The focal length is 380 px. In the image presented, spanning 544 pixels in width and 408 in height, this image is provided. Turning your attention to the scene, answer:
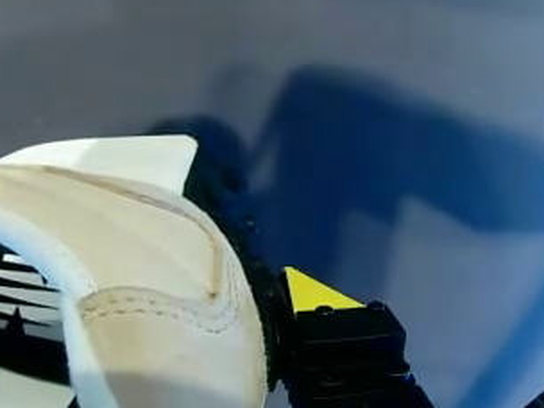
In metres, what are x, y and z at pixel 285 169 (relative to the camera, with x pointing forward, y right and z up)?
(0.243, 0.009, 0.022)

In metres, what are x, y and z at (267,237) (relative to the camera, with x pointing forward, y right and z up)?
(0.243, -0.003, -0.022)

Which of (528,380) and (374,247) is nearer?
(374,247)

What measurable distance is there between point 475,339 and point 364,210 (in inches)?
7.83

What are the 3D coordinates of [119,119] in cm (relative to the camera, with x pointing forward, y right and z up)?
(20.8, -9.2, 4.9)

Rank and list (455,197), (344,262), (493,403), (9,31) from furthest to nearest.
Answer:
1. (493,403)
2. (455,197)
3. (344,262)
4. (9,31)

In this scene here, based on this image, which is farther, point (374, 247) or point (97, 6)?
point (374, 247)

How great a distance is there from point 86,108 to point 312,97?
5.75 inches

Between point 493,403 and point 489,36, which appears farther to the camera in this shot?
point 493,403

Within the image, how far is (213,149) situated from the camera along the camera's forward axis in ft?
0.746

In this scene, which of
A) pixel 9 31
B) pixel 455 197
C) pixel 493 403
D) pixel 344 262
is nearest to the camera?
pixel 9 31

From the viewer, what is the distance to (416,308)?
288 millimetres

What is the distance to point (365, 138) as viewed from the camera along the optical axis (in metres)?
0.260

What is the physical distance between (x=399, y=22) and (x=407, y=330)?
250 millimetres

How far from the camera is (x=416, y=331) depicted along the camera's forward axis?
0.955 feet

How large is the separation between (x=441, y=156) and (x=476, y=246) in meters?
0.095

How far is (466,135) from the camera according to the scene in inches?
11.51

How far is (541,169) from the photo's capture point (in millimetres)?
336

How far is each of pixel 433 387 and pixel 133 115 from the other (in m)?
0.346

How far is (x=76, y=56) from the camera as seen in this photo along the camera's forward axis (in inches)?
7.66

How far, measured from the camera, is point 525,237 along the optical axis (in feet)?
1.091

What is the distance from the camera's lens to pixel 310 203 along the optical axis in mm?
250

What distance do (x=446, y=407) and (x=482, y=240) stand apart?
177 mm
